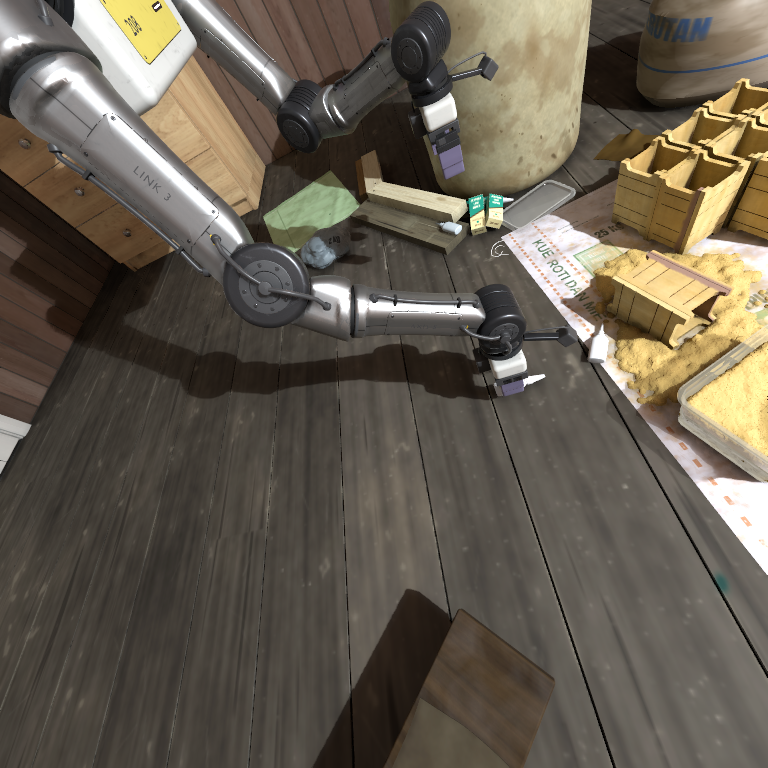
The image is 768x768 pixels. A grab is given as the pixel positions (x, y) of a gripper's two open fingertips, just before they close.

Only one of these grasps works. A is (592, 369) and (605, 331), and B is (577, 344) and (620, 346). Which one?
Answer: B

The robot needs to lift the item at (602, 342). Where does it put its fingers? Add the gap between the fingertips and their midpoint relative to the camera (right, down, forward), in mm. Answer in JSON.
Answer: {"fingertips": [[584, 344], [614, 346]], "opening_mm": 49, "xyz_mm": [411, -73, 667]}

